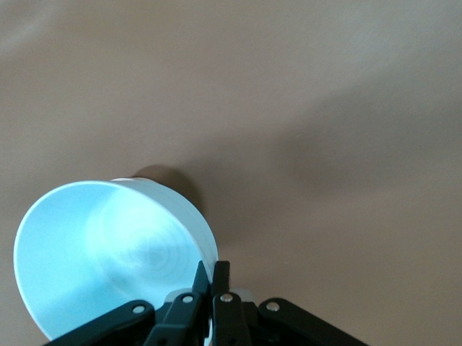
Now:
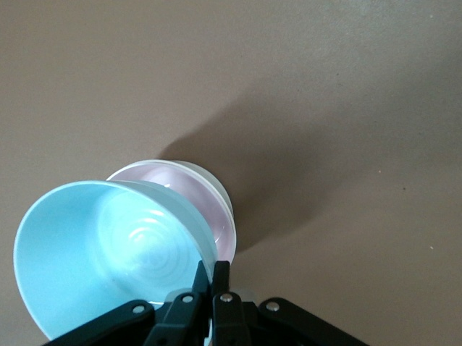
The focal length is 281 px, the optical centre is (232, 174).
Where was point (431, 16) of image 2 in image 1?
[300, 132]
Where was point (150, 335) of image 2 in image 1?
on the gripper
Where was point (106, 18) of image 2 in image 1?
[121, 84]
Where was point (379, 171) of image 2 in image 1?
[264, 210]
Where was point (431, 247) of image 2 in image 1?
[288, 261]
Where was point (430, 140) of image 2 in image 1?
[294, 199]
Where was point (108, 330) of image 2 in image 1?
on the gripper
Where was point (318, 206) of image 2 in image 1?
[227, 223]
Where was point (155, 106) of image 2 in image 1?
[141, 142]
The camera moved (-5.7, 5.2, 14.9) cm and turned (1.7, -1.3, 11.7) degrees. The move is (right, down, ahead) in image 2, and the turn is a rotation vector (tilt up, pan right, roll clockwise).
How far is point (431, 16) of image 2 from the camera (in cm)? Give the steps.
In image 1: (300, 132)
Lens distortion: small
Without the rotation = (300, 132) rotated by (-1.7, 1.3, -11.7) degrees = (297, 127)
Shift in x = 297 - 431 = -134 px
Pixels from centre = 297 - 232 = 65 px
Depth = (focal length * move right - pixels from centre * move ahead) / shift = (281 * (-5.7) - 65 * 14.9) / (-134) = (-1601.7 - 968.5) / (-134) = -2570.2 / (-134) = 19.2 cm
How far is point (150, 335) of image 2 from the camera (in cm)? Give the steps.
In image 1: it moves with the camera, so can't triangulate
Estimated depth ≈ 8.9 cm
